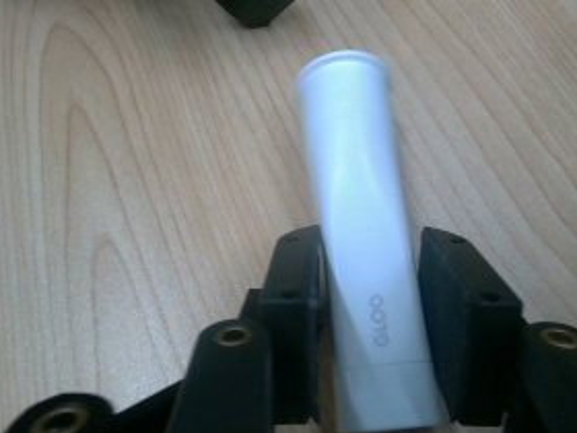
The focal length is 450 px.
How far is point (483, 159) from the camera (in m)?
0.129
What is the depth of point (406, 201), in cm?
12.4
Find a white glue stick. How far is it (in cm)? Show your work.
Location: (357, 186)
Edge pixels: (347, 49), (393, 430)
Span in pixels = √((393 − 347)² + (430 − 49)²) = 384 px
Actual span ≈ 8.0 cm
Distance from the camera = focal length × actual span ÷ span in pixels = 450 × 8.0 ÷ 384 = 9.4 cm
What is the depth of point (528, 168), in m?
0.128
